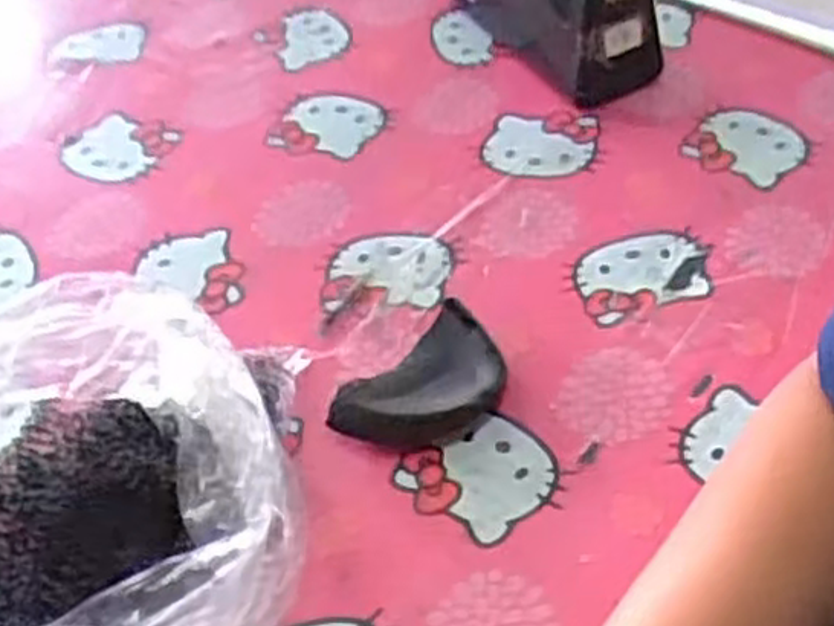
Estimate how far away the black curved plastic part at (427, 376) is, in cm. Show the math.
Edge pixels: (342, 435), (479, 321)
True size ≈ 10.0 cm
Size in the image = √((479 − 342)² + (435 − 321)²) = 178 px
Focal length ≈ 1060 px
Depth = focal length × true size / size in the image = 1060 × 10.0 / 178 = 59.6 cm
